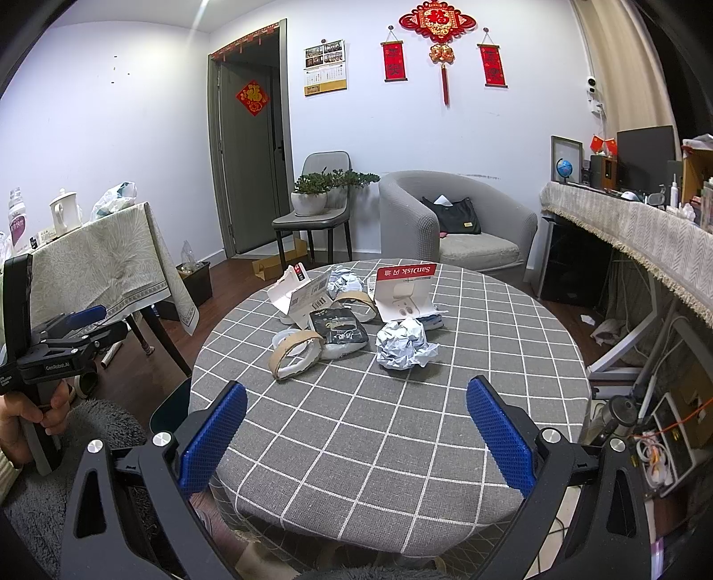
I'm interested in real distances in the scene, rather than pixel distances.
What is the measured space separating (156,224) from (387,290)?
0.707 metres

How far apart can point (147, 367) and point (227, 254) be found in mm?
1618

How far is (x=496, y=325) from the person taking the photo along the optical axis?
320 mm

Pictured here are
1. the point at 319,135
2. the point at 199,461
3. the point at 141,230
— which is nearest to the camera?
the point at 199,461

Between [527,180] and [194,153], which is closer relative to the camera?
[527,180]

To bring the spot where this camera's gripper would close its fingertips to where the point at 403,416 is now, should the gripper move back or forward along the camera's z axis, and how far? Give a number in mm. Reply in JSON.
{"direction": "forward", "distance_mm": 85}

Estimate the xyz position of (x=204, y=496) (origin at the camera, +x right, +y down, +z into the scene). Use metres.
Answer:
(-0.427, 0.551, 0.536)

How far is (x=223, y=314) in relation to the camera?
146.5 cm

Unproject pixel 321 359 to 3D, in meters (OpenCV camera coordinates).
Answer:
(-0.036, 0.063, 0.288)

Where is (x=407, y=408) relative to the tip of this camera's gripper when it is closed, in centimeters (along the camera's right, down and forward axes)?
(4.3, 5.7, 9.2)

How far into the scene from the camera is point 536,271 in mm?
1403

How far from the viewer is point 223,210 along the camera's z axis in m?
2.264

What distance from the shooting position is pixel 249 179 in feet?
7.789

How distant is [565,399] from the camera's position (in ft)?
0.638

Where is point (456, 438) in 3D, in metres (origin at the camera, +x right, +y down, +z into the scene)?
(0.080, 0.109, 0.187)

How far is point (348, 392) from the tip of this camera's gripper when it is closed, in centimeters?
12.5

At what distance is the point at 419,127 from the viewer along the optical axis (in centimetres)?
142.0

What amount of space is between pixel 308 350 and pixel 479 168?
1.642 metres

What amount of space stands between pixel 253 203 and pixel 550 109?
2.664 metres

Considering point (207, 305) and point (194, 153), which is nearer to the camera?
point (207, 305)

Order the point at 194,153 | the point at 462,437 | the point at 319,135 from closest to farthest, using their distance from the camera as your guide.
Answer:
the point at 462,437 → the point at 319,135 → the point at 194,153

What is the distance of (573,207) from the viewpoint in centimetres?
96.1

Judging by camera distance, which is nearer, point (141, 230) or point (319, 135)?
point (141, 230)

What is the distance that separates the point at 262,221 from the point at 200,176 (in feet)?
2.803

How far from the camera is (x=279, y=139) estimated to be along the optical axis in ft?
8.142

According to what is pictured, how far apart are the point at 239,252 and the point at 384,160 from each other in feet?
5.548

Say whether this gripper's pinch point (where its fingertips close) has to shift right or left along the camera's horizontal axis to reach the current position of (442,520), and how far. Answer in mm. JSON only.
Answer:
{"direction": "right", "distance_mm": 54}
